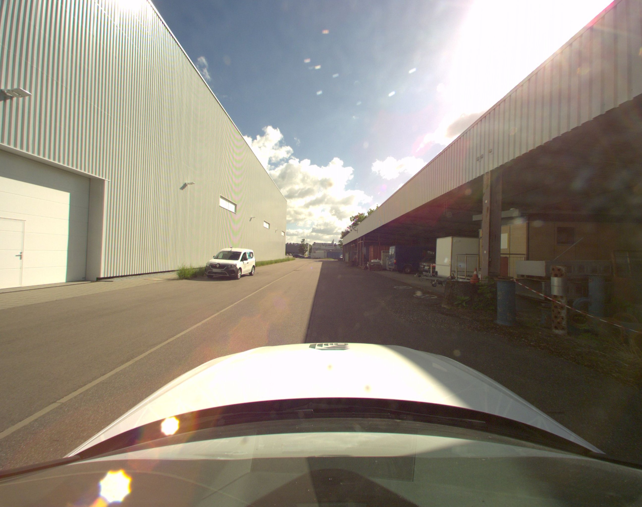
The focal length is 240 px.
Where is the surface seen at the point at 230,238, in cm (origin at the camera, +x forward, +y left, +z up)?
(2470, 975, 140)

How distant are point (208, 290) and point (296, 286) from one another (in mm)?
3929

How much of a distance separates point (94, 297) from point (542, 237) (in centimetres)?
1442

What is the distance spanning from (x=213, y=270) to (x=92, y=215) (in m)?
5.44

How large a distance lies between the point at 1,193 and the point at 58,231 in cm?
196

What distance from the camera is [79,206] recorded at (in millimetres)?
10054

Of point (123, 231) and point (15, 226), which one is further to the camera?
point (123, 231)

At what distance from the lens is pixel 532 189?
12504 millimetres

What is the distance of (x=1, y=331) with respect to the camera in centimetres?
438

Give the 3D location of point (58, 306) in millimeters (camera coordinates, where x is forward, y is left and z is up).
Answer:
(6212, 6896, -1390)

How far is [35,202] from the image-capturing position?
28.0 ft

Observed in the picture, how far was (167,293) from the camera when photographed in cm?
878

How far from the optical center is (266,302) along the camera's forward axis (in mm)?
7830

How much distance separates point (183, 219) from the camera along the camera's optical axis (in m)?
16.4

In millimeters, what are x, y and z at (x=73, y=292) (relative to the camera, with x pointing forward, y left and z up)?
(7994, 8384, -1326)

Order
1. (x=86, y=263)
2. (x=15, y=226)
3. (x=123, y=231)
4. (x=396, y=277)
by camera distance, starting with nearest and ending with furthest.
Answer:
(x=15, y=226)
(x=86, y=263)
(x=123, y=231)
(x=396, y=277)

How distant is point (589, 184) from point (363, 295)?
12.0m

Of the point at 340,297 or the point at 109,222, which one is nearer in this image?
the point at 340,297

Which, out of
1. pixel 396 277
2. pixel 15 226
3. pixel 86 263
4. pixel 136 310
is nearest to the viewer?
pixel 136 310

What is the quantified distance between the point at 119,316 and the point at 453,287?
8560 millimetres

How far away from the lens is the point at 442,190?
9.40 meters

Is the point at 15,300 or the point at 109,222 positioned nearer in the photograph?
the point at 15,300

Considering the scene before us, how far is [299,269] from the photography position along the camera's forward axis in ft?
85.5
